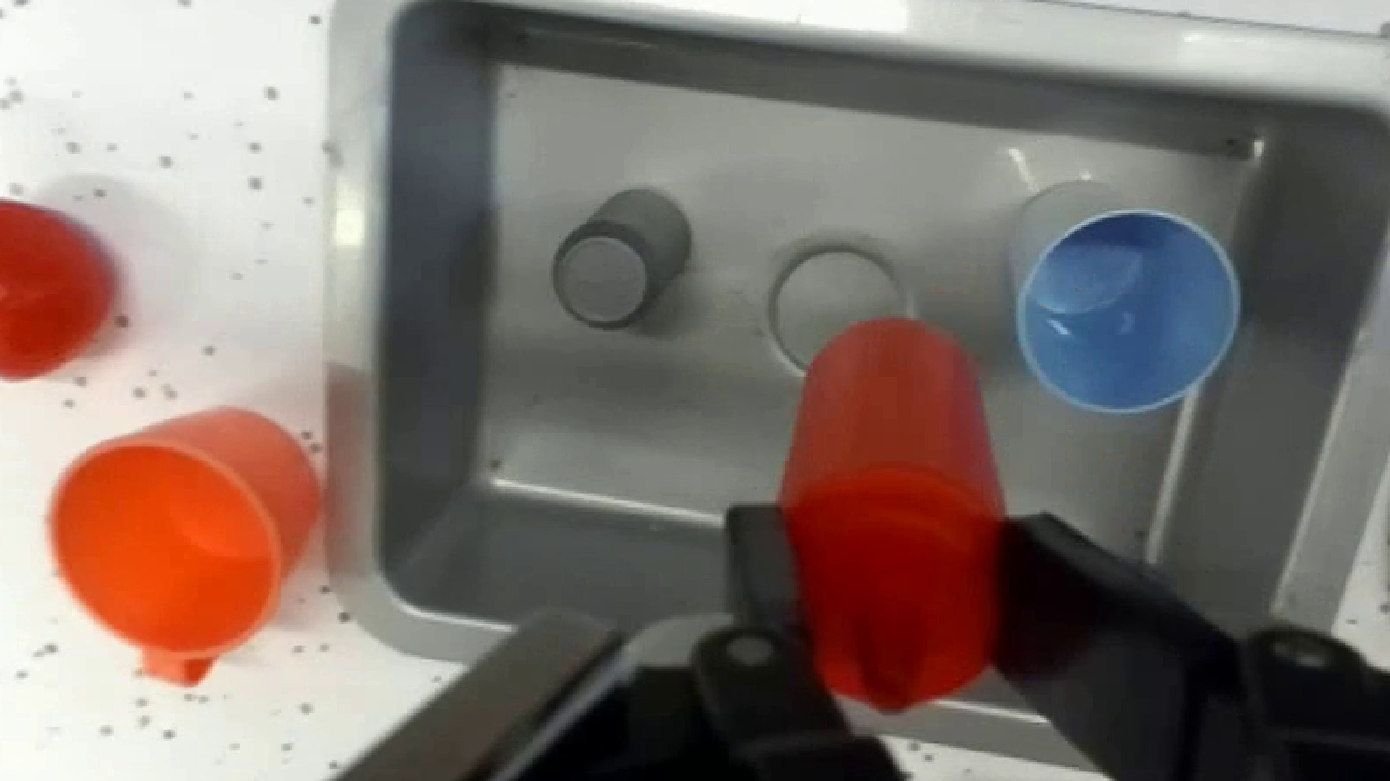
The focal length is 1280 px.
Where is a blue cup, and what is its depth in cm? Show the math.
Position in the image: (1128, 308)
Opposite edges: (1014, 312), (1238, 312)
Span in the image = 1238 - 1014 = 224 px
Actual span: about 4.9 cm
Depth = focal length * actual span / span in the image = 1280 * 4.9 / 224 = 28.0 cm
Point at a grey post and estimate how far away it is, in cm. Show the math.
Position in the image: (628, 254)
Opposite edges: (586, 222), (658, 294)
Span in the image = sqrt((658 - 586)^2 + (294 - 222)^2) = 102 px
Actual span: about 2.5 cm
Depth = focal length * actual span / span in the image = 1280 * 2.5 / 102 = 31.4 cm
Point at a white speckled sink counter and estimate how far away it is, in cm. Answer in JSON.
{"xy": [212, 116], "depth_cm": 31.1}
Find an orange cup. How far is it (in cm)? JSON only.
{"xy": [187, 528], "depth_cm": 33.6}
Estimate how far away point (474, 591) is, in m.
0.357
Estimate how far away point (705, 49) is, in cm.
35.5
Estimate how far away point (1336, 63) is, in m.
0.269
